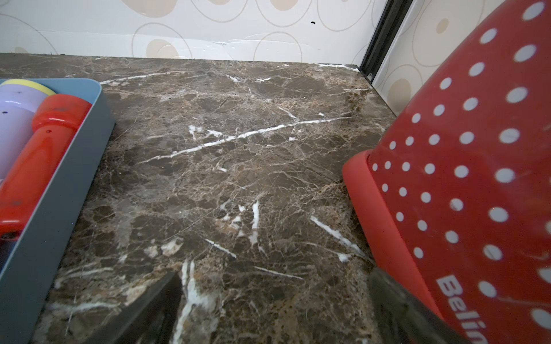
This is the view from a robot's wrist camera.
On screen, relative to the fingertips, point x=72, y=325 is lower.
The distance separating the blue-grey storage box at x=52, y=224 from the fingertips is 160 mm.
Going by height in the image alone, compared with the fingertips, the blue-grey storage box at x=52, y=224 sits higher.
